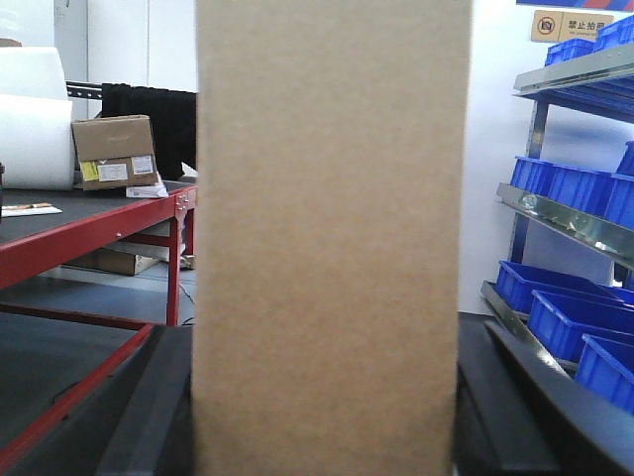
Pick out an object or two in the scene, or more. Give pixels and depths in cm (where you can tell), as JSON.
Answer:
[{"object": "conveyor", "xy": [94, 204]}, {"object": "plain tan cardboard box", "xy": [332, 239], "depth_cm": 8.1}]

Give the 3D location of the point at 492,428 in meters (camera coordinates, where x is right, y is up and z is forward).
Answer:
(0.026, -0.030, 0.072)

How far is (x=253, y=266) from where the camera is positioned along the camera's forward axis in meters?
0.081

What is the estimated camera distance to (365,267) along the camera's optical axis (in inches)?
3.19

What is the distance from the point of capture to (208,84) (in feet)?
0.270

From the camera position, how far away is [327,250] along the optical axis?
0.266 ft

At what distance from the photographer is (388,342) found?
0.268ft

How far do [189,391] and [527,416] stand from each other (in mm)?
54

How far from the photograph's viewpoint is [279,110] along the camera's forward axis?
80 millimetres

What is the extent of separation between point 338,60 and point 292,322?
0.143 feet

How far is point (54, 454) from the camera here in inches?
2.70

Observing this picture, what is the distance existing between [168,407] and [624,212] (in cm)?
132.0

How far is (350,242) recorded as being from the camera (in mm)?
81

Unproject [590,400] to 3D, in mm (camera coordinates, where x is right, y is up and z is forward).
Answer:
(42, -27, 75)

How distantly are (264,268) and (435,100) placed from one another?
0.039m
